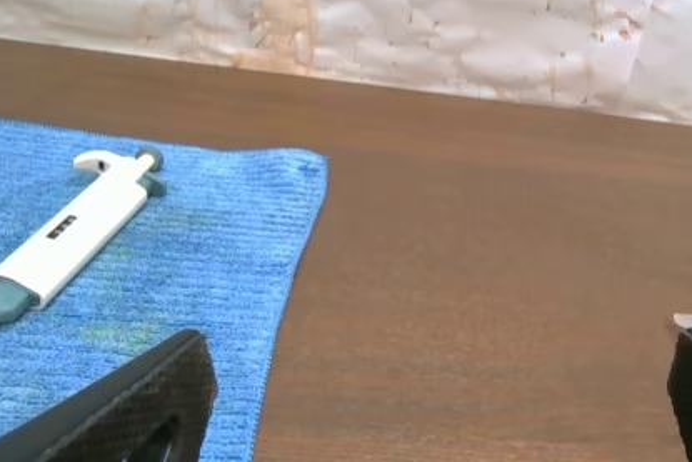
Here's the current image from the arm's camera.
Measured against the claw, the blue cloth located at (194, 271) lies left.
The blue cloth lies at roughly 0.327 m from the camera.
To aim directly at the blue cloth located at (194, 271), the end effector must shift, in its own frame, down.
